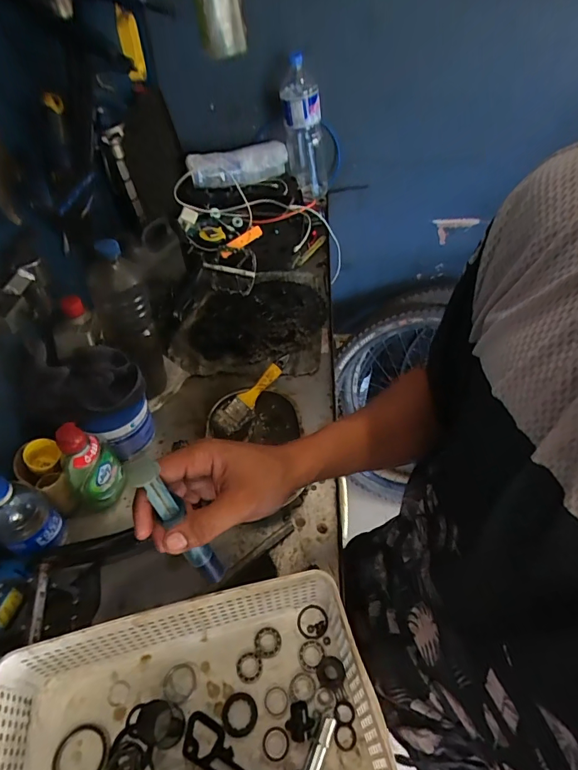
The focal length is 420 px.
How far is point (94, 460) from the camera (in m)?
0.520
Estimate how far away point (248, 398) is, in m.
0.677
